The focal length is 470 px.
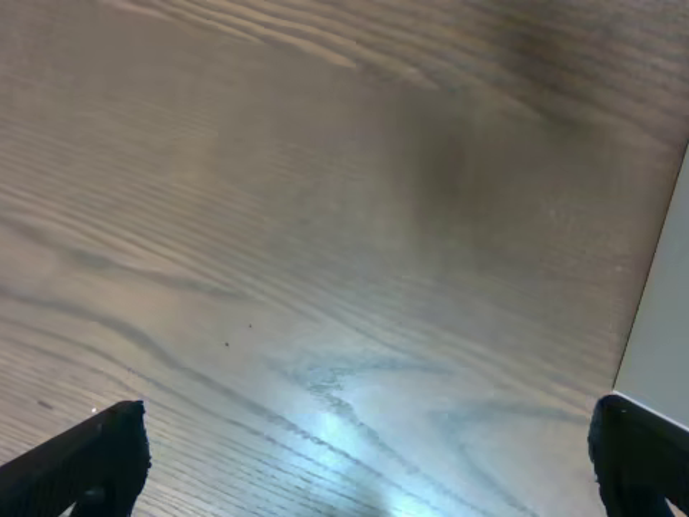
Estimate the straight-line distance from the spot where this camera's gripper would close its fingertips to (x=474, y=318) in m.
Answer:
0.231

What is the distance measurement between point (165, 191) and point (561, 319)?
0.965 ft

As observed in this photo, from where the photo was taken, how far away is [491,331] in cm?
30.8

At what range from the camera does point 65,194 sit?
364 mm

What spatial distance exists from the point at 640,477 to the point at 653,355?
0.221 metres

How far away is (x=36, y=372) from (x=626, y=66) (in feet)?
1.567

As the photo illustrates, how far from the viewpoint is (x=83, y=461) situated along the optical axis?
8.0cm

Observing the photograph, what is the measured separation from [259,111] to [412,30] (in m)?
0.124

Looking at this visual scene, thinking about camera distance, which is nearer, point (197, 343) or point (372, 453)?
point (372, 453)

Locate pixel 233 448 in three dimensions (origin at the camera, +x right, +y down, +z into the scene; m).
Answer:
(-0.078, 0.134, 0.330)

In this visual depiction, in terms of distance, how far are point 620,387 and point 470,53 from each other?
0.241 meters

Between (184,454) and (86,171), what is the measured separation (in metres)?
0.225

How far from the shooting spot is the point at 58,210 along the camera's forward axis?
364mm

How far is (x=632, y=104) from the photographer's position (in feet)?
0.989

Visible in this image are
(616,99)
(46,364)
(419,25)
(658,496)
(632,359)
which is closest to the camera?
(658,496)

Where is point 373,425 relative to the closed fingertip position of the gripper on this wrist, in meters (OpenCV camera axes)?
(0.018, 0.080, 0.221)

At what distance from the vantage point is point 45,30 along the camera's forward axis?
0.376m

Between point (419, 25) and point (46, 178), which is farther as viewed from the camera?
point (46, 178)

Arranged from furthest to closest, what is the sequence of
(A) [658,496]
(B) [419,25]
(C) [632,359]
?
(B) [419,25], (C) [632,359], (A) [658,496]

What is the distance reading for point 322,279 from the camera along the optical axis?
328mm

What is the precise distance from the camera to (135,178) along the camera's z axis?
0.355 metres

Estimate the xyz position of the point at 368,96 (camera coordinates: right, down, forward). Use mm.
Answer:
(17, -114, 330)

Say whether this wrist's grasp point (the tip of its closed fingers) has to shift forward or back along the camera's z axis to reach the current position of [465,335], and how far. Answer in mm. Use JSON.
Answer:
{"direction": "forward", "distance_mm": 215}

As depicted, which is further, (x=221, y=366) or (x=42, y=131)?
(x=42, y=131)

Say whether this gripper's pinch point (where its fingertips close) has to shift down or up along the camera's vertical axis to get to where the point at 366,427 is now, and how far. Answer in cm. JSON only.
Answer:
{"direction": "down", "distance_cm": 8.1}

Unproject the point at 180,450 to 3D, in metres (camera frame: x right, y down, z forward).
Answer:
(-0.118, 0.138, 0.337)

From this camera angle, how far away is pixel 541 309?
0.994ft
